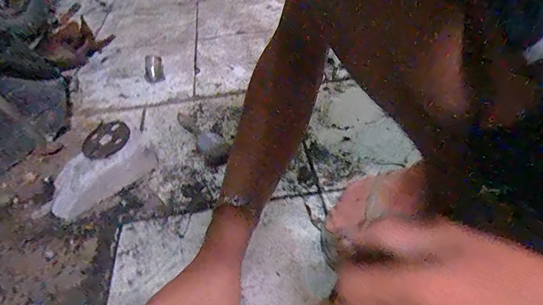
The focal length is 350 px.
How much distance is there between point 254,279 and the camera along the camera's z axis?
0.443m

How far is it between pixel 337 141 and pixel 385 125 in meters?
0.097

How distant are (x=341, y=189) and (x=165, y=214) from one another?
0.906ft

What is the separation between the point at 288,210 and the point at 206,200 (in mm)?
129

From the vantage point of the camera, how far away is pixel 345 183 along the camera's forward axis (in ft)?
1.828

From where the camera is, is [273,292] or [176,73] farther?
[176,73]

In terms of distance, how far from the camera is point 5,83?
2.249 ft

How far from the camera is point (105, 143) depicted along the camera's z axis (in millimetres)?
568

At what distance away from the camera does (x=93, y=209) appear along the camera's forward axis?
0.542m

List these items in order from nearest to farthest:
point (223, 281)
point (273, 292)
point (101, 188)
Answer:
point (223, 281) < point (273, 292) < point (101, 188)

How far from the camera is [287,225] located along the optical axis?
19.76 inches

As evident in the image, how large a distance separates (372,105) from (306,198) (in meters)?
0.253

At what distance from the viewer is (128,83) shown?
32.86 inches

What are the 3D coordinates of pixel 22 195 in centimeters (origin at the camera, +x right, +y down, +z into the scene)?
(-40.4, 7.0, 56.1)

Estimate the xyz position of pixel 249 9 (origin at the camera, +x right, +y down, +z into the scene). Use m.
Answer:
(-0.073, -0.473, 1.141)

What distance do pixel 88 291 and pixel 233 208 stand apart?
0.238 metres

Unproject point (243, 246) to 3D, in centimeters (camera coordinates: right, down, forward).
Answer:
(-3.0, 9.9, 36.1)

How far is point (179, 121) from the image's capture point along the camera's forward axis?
27.72 inches

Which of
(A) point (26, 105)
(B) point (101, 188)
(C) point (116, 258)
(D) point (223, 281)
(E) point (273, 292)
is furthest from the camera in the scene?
(A) point (26, 105)

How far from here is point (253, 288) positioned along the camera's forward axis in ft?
1.428

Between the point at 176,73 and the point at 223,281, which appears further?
the point at 176,73

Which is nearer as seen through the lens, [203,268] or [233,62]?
[203,268]

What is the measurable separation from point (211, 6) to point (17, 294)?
41.70 inches
